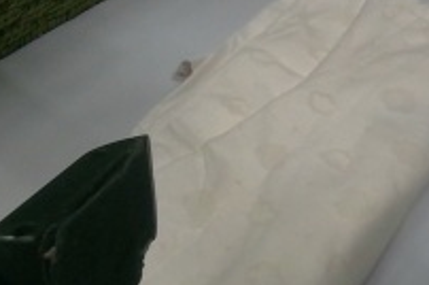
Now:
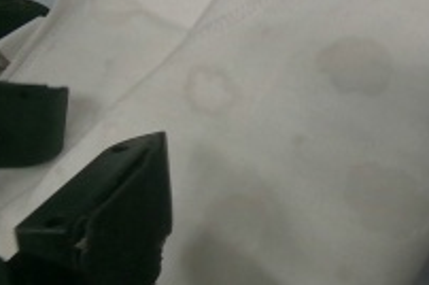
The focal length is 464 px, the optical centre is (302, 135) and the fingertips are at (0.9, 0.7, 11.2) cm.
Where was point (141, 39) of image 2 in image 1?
[277, 76]
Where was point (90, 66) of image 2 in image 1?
[247, 85]
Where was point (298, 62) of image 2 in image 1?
[369, 95]
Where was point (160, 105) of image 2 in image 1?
[294, 106]
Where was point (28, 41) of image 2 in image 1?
[203, 64]
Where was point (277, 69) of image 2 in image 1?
[358, 97]
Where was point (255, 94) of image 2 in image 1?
[346, 107]
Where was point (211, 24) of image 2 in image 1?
[321, 73]
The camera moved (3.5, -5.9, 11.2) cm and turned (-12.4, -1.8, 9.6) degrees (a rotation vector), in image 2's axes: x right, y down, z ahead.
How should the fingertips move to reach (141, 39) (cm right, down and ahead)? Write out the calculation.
Same point in image 1: (277, 76)
Lens distortion: small
Without the rotation = (277, 76) rotated by (12.4, 1.8, -9.6) degrees = (272, -26)
Disparity in x = 272 - 141 = 131 px
Pixels from centre = 272 - 302 = -30 px
Depth = (focal length × move right - pixels from centre × move ahead) / disparity = (464 × 3.5 - (-30) × 11.2) / 131 = (1624 - (-336)) / 131 = 1960 / 131 = 15.0 cm
Right of the camera = (x - centre x) × depth / focal length = (141 - 302) × 15.0 / 464 = -5.2 cm
Down from the camera = (y - centre y) × depth / focal length = (39 - 135) × 15.0 / 464 = -3.1 cm
Offset = (right, down, depth) - fingertips = (-5.2, -3.1, 15.0) - (0.9, 0.7, 11.2) = (-6.1, -3.8, 3.8) cm
Is that point where the fingertips would close? no
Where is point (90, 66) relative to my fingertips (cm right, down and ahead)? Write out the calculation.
Same point in image 1: (247, 85)
Lens distortion: small
Without the rotation = (247, 85) rotated by (12.4, 1.8, -9.6) degrees = (243, -11)
Disparity in x = 243 - 90 = 153 px
Pixels from centre = 243 - 302 = -59 px
Depth = (focal length × move right - pixels from centre × move ahead) / disparity = (464 × 3.5 - (-59) × 11.2) / 153 = (1624 - (-660.8)) / 153 = 2284.8 / 153 = 14.9 cm
Right of the camera = (x - centre x) × depth / focal length = (90 - 302) × 14.9 / 464 = -6.8 cm
Down from the camera = (y - centre y) × depth / focal length = (66 - 135) × 14.9 / 464 = -2.2 cm
Offset = (right, down, depth) - fingertips = (-6.8, -2.2, 14.9) - (0.9, 0.7, 11.2) = (-7.7, -2.9, 3.7) cm
Is that point where the fingertips would close? no
